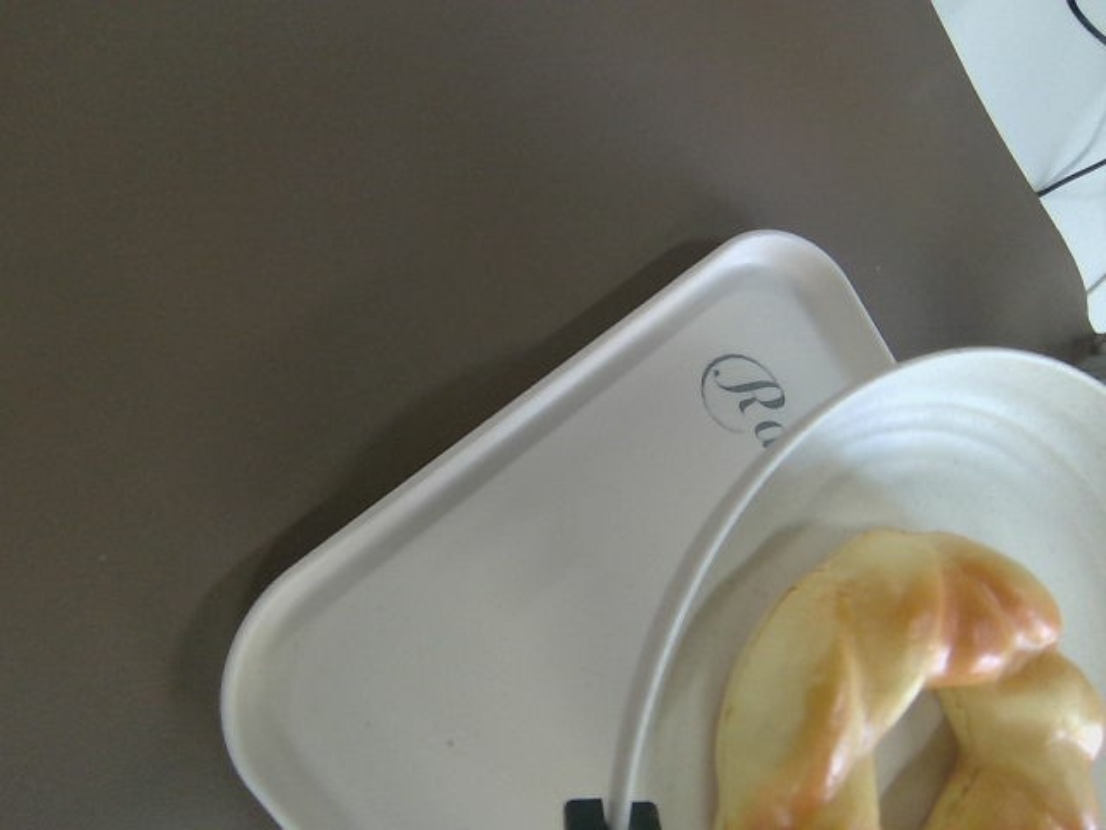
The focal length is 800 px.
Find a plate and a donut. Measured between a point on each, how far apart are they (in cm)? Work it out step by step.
Plate: pixel (977, 441), depth ≈ 20.3 cm
Donut: pixel (904, 612), depth ≈ 17.3 cm
Gap across the image ≈ 4.8 cm
Depth gap = 20.3 - 17.3 = 3.0 cm
Total distance = √(gap across the image² + depth gap²) = √(4.8² + 3.0²) = 5.7 cm
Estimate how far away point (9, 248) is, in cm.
18.7
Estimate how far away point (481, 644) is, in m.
0.23
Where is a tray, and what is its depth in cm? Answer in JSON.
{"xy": [436, 673], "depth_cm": 22.0}
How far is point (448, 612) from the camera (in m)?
0.22
